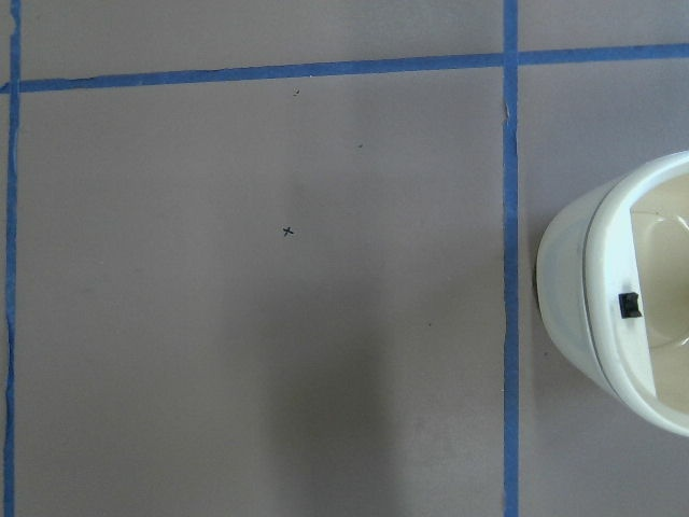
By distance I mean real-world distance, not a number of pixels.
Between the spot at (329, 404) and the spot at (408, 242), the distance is 0.14 metres.
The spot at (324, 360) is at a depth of 0.38 metres.
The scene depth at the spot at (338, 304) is 0.38 metres.
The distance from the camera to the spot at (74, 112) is 0.41 metres.
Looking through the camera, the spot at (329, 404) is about 0.38 metres away.
